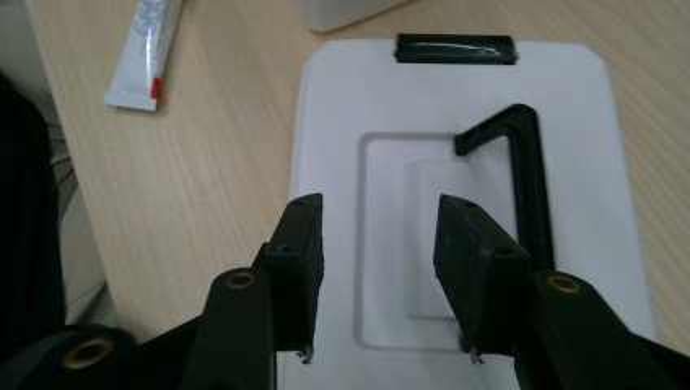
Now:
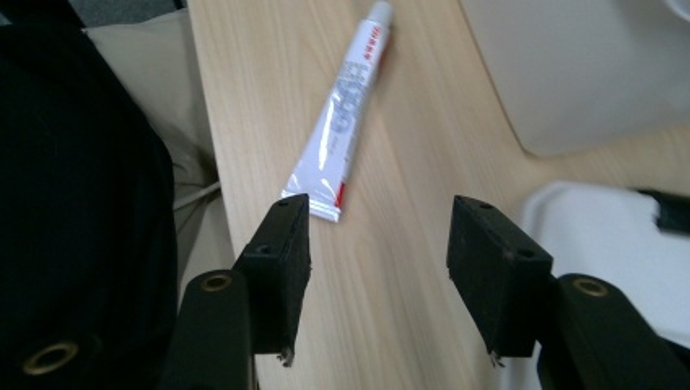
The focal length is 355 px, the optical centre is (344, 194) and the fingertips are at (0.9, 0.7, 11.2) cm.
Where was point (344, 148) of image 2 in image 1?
[152, 49]
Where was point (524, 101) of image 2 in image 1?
out of view
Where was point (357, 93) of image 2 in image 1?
[159, 2]
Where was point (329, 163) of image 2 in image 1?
[141, 63]
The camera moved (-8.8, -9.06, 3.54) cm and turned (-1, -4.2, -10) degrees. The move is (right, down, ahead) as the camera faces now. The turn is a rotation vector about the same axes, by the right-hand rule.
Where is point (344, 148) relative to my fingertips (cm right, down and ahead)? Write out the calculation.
In image 1: (152, 49)
Lens distortion: small
With the camera's turn undone = (152, 49) rotated by (1, 4.2, 10) degrees = (210, 18)
Shift in x = 210 - 344 = -134 px
Pixels from centre = 210 - 344 = -134 px
Depth = (focal length * move right - pixels from centre * move ahead) / shift = (355 * (-8.8) - (-134) * 3.54) / (-134) = (-3124 - (-474.36)) / (-134) = -2649.64 / (-134) = 19.8 cm
Right of the camera = (x - centre x) * depth / focal length = (344 - 344) * 19.8 / 355 = 0.0 cm
Down from the camera = (y - centre y) * depth / focal length = (148 - 194) * 19.8 / 355 = -2.6 cm
From the fingertips = (right, down, depth) - fingertips = (0.0, -2.6, 19.8) - (0.9, 0.7, 11.2) = (-0.9, -3.3, 8.6) cm
Would the fingertips close on that exact spot? no
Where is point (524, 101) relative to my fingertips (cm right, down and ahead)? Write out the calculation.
In image 1: out of view, so can't triangulate
Estimated depth ~ 18.7 cm
Right of the camera ~ 9.6 cm
Down from the camera ~ -5.0 cm
From the fingertips = (right, down, depth) - fingertips = (9.6, -5.0, 18.7) - (0.9, 0.7, 11.2) = (8.7, -5.7, 7.5) cm
Would the fingertips close on that exact spot? no
